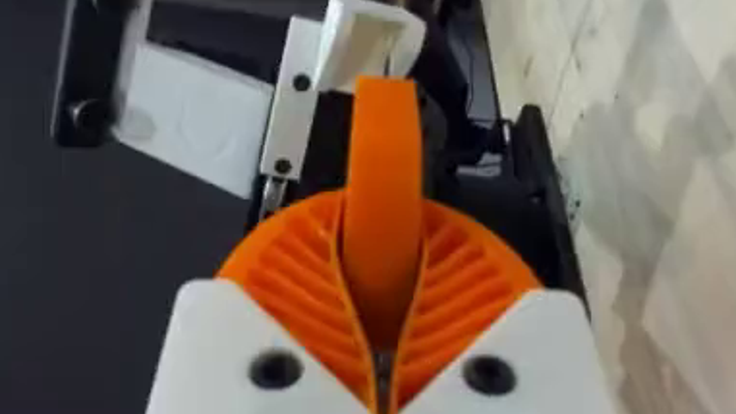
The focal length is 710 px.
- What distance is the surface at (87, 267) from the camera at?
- 262.9 cm
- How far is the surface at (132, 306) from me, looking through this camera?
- 256.7 cm
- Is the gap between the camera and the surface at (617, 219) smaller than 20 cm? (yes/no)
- no
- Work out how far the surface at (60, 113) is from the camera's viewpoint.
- 37.2 cm
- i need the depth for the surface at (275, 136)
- 32.5 cm
